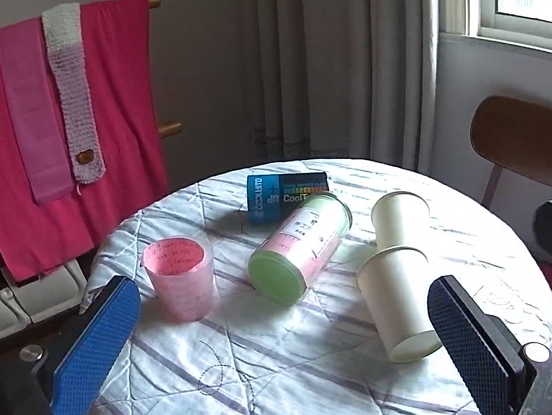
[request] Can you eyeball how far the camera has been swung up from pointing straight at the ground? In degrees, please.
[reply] 59
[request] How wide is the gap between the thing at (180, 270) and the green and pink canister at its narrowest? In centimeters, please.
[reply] 3.6
